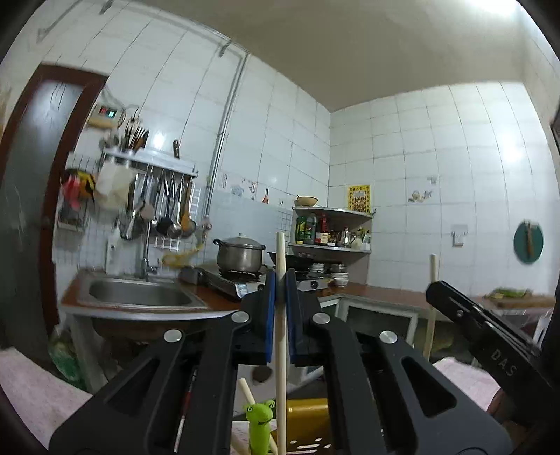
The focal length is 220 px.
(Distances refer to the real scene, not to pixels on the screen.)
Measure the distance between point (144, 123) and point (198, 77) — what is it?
55.8 centimetres

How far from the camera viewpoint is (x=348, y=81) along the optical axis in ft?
5.913

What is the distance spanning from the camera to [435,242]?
56.43 inches

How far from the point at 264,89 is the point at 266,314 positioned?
2.028 meters

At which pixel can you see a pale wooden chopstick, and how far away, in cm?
[280,336], 10.6 cm

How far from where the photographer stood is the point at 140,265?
1013 millimetres

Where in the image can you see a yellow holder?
(308, 420)

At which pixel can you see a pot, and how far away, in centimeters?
(239, 255), 106.5 centimeters

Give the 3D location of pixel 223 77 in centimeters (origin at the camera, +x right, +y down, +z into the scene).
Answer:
(-44.6, -114.2, 137.9)

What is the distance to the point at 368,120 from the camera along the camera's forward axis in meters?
2.044

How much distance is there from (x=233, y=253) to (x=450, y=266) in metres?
1.624

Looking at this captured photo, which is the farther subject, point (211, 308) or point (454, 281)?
point (454, 281)

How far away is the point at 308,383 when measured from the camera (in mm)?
1233

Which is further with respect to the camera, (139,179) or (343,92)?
(343,92)

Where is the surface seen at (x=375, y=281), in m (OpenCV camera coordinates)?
(0.861, 0.528, 1.777)

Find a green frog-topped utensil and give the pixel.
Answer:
[259,425]

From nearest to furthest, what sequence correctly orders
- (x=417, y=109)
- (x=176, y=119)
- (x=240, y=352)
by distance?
(x=240, y=352)
(x=176, y=119)
(x=417, y=109)

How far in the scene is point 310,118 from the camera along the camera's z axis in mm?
2139

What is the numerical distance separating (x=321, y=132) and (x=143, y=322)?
238.3 cm

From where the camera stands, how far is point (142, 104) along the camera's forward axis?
0.986 meters

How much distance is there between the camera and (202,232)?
49.95 inches
